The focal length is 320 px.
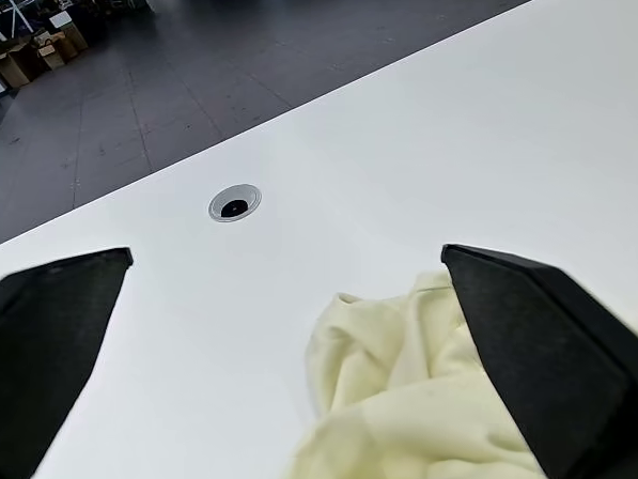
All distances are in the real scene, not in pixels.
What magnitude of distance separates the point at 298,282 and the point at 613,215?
0.867 feet

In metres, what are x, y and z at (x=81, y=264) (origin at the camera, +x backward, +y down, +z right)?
(-0.079, 0.006, -0.059)

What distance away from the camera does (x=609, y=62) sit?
41.8cm

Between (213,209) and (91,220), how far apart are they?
0.547ft

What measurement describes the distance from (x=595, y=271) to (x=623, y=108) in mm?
237

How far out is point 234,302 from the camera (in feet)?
0.937

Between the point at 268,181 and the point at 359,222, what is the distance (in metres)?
0.136

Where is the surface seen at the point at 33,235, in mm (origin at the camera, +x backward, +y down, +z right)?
(-410, -5, -370)

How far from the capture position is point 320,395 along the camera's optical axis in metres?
0.215

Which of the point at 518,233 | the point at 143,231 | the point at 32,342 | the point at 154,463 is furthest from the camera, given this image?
the point at 143,231

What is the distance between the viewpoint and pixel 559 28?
1.679ft

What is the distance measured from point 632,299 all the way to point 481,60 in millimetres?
407

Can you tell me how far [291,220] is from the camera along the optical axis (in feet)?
1.116

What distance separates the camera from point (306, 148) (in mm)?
426

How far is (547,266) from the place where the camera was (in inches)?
2.65

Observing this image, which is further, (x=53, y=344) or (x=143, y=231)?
(x=143, y=231)

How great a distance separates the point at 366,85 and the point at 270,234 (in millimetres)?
317

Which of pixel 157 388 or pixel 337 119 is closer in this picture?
pixel 157 388

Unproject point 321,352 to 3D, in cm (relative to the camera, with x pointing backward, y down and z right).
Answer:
(-23.4, 8.3, 0.1)

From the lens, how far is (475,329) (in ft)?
0.279

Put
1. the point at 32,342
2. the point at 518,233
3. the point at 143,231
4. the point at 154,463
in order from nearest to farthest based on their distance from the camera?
the point at 32,342, the point at 154,463, the point at 518,233, the point at 143,231

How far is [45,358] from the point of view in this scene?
0.209 ft

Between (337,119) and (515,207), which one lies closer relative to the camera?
(515,207)
